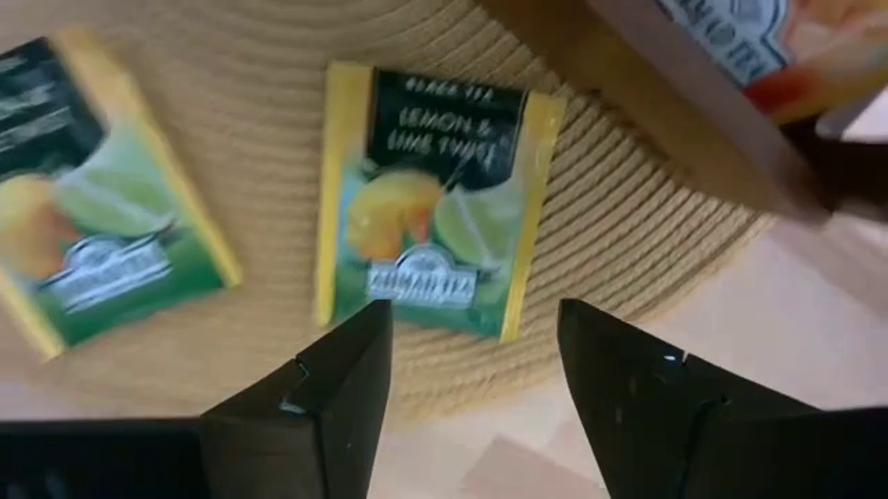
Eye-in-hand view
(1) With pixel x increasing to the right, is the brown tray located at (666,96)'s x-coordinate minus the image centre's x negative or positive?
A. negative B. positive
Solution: B. positive
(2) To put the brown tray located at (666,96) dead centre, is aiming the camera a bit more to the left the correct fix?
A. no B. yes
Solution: A. no
